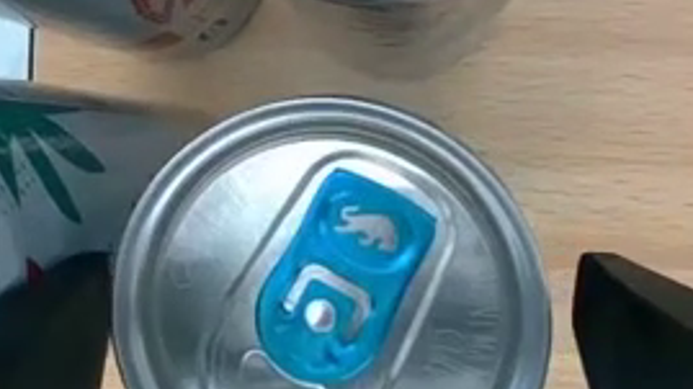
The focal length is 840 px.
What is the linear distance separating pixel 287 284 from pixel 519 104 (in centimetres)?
14.2

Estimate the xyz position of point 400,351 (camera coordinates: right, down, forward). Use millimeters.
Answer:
(6, 18, 100)

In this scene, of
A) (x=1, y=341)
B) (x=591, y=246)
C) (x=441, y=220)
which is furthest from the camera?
(x=591, y=246)

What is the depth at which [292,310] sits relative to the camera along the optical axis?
9.9 cm

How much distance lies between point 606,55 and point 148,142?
128 mm

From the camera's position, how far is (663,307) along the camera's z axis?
0.297 feet

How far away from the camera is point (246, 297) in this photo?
0.329 ft

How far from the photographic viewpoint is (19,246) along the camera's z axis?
94 millimetres

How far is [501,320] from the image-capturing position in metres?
0.10

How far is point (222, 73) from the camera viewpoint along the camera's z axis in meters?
0.23

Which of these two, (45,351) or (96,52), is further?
(96,52)

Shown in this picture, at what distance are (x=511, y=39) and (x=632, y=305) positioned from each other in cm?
14.3

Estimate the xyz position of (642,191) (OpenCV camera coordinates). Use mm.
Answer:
(75, -1, 225)

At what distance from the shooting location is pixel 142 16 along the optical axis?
0.541 ft

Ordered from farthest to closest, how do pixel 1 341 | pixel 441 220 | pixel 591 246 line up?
pixel 591 246 > pixel 441 220 > pixel 1 341

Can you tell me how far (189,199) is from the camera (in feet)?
0.33

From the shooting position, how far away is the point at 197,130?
196mm

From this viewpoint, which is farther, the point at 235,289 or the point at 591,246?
the point at 591,246

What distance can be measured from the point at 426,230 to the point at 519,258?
1.1 centimetres

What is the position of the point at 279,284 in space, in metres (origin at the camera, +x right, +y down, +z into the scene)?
(-0.008, 0.011, 0.099)

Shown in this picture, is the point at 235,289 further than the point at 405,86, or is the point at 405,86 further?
the point at 405,86

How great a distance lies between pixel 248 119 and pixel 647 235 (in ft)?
0.51
